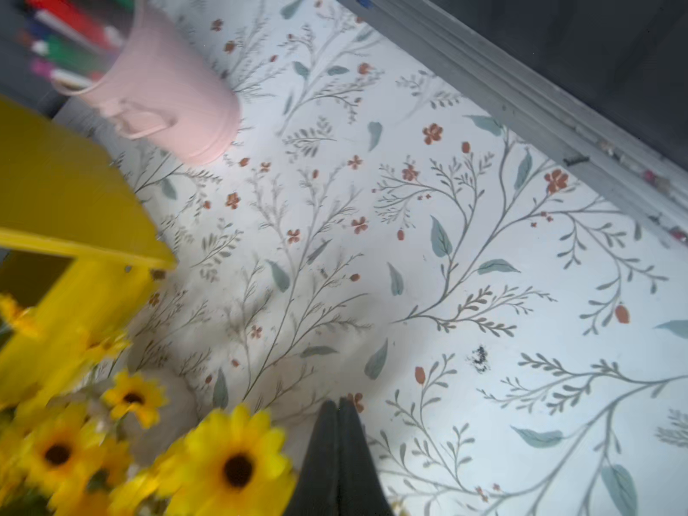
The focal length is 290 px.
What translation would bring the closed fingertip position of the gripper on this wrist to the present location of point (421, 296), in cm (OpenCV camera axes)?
(6.1, -2.1, 13.5)

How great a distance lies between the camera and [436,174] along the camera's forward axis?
24.6 cm

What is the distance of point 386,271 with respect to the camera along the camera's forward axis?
0.242 m

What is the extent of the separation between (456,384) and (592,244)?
5.29 inches

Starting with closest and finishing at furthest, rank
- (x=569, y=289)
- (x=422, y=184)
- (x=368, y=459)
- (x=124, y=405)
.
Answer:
(x=368, y=459) → (x=124, y=405) → (x=569, y=289) → (x=422, y=184)

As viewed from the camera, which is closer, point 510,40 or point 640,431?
point 640,431

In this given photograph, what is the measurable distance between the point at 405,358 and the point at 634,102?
0.776 feet

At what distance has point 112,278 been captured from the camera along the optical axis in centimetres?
31.4

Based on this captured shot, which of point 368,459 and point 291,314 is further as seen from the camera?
point 291,314

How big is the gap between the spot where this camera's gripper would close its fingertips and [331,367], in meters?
0.149

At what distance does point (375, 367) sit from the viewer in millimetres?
231

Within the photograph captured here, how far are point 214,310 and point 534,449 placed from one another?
0.276m

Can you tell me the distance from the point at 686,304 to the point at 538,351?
0.298 ft

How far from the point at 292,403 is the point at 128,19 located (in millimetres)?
294

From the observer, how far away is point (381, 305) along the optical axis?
238 millimetres

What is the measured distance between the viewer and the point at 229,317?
0.902 feet

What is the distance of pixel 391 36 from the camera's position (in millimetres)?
282

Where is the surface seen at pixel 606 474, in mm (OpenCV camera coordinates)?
(163, 126, 182)

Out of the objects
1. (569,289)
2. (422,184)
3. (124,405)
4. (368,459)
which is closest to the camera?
(368,459)

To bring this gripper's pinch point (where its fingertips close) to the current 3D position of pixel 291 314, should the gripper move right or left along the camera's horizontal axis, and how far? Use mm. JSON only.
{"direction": "left", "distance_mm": 47}

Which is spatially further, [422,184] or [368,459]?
[422,184]

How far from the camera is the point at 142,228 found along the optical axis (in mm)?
299

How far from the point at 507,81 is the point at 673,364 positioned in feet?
0.732

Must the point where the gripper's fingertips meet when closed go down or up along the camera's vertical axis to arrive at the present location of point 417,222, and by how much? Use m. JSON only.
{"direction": "up", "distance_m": 0.078}

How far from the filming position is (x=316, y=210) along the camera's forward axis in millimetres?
269

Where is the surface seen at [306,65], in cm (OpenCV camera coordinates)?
(-3.9, -18.8, 30.0)

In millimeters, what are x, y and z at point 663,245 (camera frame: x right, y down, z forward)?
(214, -8, 194)
